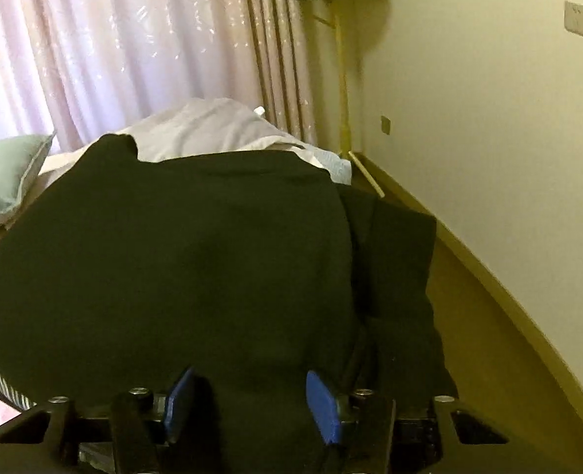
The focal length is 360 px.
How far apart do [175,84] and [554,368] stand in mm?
1902

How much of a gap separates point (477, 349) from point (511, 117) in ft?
2.581

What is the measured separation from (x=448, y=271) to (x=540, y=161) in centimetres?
64.0

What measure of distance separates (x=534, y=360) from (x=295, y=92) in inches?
60.18

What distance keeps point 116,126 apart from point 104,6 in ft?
1.946

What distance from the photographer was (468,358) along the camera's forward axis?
111.8 centimetres

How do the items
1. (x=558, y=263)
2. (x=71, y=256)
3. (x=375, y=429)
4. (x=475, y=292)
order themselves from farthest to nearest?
(x=475, y=292), (x=558, y=263), (x=71, y=256), (x=375, y=429)

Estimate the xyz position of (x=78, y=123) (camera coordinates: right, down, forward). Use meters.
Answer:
(-0.971, -0.566, 1.495)

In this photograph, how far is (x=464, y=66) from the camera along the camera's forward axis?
3.811 ft

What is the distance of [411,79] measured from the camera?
4.837 ft

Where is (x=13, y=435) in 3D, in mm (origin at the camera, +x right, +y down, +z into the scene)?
(-60, 42, 56)

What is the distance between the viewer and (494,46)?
39.03 inches

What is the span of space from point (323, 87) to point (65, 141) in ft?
4.219

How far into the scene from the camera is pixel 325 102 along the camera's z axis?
184.3 centimetres

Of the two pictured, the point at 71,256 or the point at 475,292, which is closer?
the point at 71,256

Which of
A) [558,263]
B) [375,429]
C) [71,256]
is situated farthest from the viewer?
[558,263]

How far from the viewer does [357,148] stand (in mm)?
2064

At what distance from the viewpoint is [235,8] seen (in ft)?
4.681

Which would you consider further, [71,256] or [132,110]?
[132,110]

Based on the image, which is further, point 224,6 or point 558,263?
point 224,6

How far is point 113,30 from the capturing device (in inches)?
51.97

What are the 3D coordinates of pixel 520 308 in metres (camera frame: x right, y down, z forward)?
(0.849, 0.227, 1.174)

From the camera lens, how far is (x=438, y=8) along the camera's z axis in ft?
3.758
